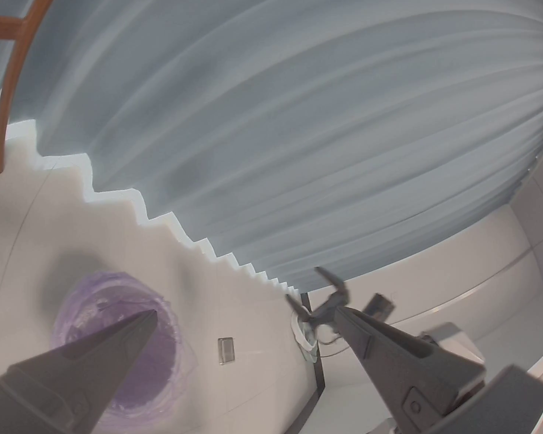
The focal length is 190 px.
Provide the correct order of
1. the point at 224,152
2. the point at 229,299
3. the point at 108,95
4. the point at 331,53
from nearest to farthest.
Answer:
1. the point at 108,95
2. the point at 331,53
3. the point at 224,152
4. the point at 229,299

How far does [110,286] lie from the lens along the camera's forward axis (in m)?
0.233

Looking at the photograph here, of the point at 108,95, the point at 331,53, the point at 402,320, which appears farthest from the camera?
the point at 402,320

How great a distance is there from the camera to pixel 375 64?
361 mm

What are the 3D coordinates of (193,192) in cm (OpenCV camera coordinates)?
(-25.2, -8.0, 58.6)

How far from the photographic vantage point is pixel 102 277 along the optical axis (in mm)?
233

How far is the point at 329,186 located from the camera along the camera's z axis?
2.170 feet

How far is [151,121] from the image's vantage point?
35.5 centimetres

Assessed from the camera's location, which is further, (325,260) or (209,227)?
(325,260)

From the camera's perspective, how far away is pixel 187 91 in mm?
327

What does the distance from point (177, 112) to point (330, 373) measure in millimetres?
2339

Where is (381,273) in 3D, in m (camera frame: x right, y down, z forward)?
(1.132, 0.562, 1.811)

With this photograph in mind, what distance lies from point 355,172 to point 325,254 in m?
0.647

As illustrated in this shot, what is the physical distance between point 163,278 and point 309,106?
72.5cm

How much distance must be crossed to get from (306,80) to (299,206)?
1.463 feet

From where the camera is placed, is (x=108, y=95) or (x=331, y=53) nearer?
(x=108, y=95)

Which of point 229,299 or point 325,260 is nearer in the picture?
point 229,299

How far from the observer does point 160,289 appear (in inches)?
23.33

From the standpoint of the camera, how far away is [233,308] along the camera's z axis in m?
0.925

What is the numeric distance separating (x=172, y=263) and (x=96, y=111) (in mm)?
588

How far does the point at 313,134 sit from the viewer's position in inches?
19.20

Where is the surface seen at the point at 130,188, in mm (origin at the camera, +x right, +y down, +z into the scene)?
(-473, -99, 542)

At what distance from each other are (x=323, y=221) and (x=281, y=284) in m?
0.997
